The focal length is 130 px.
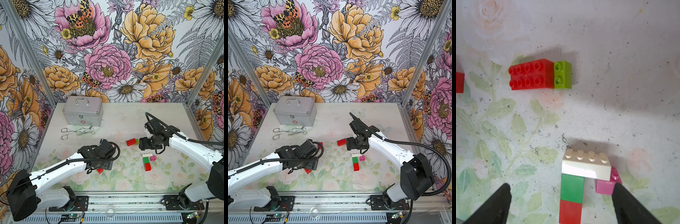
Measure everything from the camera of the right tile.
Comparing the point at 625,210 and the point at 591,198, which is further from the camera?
the point at 591,198

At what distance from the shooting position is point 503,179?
0.724 ft

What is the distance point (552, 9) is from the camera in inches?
7.01

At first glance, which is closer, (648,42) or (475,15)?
(648,42)

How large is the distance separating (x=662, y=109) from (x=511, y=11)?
24.9 centimetres

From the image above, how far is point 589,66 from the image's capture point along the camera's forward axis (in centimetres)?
18.0

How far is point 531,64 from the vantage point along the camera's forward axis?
157mm

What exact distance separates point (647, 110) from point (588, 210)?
0.570ft

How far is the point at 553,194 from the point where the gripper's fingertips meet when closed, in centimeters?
14.3

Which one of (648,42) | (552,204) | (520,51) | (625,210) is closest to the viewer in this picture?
(625,210)

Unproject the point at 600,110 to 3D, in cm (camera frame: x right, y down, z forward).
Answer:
(4.7, -0.2, 18.4)

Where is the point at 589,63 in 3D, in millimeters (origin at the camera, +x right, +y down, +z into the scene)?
(29, -62, 179)

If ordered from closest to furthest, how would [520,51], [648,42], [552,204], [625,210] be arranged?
[625,210] < [648,42] < [520,51] < [552,204]

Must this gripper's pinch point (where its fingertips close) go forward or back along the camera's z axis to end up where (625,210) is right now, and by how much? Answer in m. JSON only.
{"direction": "back", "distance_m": 0.018}

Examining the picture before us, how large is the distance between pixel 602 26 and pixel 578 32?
3.3cm

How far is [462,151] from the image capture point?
0.743 feet

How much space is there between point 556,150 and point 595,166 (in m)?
0.067

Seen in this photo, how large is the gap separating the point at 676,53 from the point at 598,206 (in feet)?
0.755

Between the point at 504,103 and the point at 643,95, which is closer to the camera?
the point at 643,95

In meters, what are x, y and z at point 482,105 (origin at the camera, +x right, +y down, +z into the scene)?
(-0.147, -0.010, 0.210)

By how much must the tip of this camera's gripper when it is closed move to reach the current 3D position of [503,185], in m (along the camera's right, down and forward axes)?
(-0.041, -0.005, -0.007)

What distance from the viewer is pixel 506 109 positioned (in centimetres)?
20.4

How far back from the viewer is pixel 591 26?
0.174m

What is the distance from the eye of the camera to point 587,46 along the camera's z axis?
177 millimetres

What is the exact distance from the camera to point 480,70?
0.667ft

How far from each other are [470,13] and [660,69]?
0.944ft

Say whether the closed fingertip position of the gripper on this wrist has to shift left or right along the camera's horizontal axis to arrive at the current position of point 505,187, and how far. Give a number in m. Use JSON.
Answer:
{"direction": "left", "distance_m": 0.039}
